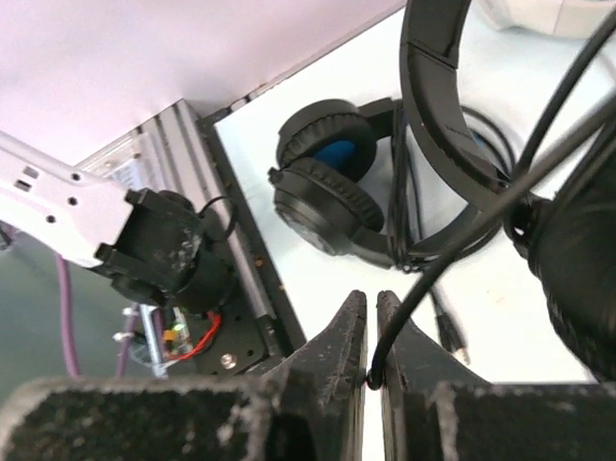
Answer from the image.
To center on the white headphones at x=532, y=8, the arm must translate right.
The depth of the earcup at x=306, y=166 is 15.6 inches.
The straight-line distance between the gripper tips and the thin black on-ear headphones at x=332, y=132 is 11.5 inches.
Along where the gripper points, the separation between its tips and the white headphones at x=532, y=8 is 15.5 inches.
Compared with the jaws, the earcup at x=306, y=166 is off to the left.
